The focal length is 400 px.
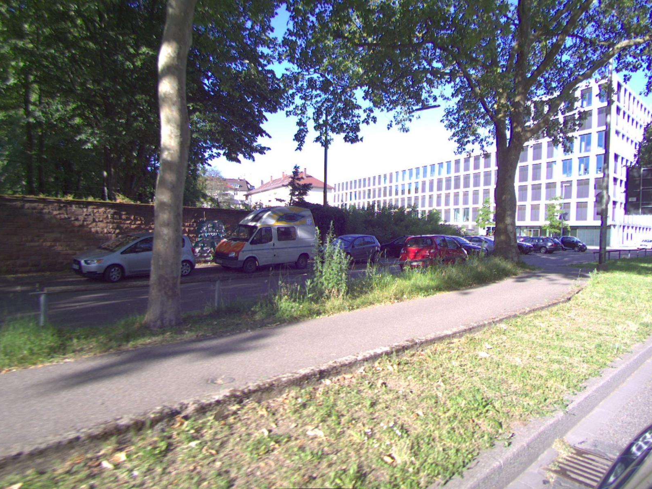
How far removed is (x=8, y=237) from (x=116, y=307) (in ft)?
26.1

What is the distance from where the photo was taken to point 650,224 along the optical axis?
76858mm

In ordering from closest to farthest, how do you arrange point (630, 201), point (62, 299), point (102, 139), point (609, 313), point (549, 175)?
point (609, 313), point (62, 299), point (102, 139), point (630, 201), point (549, 175)

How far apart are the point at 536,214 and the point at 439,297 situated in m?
71.7

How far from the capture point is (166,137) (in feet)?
18.0

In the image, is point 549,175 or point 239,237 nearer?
point 239,237

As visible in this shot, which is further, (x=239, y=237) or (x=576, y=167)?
(x=576, y=167)

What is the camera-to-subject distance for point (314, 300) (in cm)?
698

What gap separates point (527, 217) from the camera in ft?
237

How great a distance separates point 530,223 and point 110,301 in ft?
250

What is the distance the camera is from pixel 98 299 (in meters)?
9.32

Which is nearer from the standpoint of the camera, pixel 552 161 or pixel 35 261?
pixel 35 261

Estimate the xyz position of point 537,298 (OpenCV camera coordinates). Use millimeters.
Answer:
(4090, 1010, 7931)

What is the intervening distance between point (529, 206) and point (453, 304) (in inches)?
2872

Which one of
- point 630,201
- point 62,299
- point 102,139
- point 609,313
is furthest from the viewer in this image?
point 630,201

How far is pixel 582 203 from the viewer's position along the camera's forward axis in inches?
2511

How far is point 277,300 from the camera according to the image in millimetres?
6468

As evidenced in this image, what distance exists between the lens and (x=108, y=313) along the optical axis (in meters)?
7.60

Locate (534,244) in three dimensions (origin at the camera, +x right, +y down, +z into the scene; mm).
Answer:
(19358, 18, 37886)

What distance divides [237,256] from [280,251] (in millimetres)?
2008

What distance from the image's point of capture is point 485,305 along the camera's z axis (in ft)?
23.9

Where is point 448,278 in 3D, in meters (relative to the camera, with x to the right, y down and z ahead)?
(2.96, 0.80, 9.92)

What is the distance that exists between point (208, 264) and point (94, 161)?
664cm
